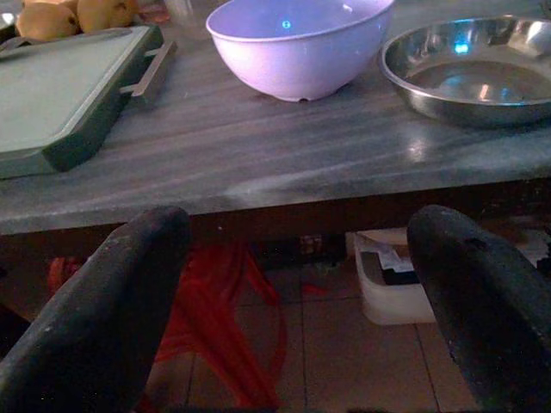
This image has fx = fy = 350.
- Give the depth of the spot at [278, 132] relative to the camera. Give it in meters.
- About 0.244 meters.
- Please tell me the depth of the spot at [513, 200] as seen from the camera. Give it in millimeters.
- The camera is 208 millimeters from the spot at [513, 200].
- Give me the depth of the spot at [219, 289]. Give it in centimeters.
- 50.7 centimeters from the camera.
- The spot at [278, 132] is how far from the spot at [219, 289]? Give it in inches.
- My estimate is 12.8 inches.
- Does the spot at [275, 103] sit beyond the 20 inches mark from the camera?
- nope
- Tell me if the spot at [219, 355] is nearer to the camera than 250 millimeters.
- nope
